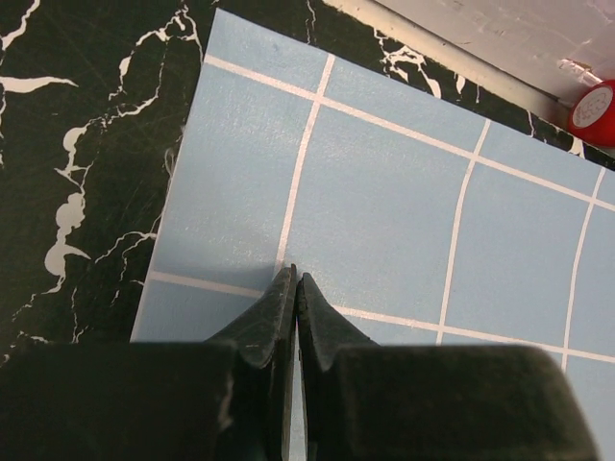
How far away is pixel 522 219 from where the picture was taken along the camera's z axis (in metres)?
0.19

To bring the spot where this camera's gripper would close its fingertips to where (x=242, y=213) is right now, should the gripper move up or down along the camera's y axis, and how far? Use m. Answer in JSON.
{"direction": "up", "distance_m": 0.027}

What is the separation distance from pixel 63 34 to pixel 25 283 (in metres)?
0.09

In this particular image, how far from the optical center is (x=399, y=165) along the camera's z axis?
169 mm

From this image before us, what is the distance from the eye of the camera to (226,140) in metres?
0.15

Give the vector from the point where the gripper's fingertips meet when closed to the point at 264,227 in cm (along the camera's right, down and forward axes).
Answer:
(-1.2, -2.1, 0.0)

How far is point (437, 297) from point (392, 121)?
83 mm

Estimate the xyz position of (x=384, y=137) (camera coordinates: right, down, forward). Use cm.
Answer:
(3.7, -4.2, 16.7)

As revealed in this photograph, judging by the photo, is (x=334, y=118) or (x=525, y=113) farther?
(x=525, y=113)

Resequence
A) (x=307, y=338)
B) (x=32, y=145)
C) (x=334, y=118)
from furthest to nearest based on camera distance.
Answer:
(x=334, y=118) → (x=32, y=145) → (x=307, y=338)

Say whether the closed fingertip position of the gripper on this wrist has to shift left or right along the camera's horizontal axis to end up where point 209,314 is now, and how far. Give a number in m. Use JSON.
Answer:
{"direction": "left", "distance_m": 0.032}

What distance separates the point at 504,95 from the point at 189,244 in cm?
19.2

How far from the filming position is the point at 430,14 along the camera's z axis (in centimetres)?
18.7

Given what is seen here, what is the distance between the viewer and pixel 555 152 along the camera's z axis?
0.647 ft

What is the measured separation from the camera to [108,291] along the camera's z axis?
131 mm

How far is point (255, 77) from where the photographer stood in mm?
150

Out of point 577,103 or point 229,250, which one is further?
point 577,103

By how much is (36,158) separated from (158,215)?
1.71 inches

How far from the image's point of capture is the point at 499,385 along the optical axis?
0.03 meters

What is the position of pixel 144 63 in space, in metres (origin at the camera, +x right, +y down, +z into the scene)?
(-0.058, -0.063, 0.138)

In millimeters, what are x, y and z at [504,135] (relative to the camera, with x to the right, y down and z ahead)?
(102, -49, 187)

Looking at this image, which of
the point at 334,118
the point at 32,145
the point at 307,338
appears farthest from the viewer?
the point at 334,118

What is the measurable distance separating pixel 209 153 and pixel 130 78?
0.04 metres

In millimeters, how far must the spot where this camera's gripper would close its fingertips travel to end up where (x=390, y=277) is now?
45

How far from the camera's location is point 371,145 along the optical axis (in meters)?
0.17

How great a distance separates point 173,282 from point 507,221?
16.0cm

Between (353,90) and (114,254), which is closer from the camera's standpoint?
(114,254)
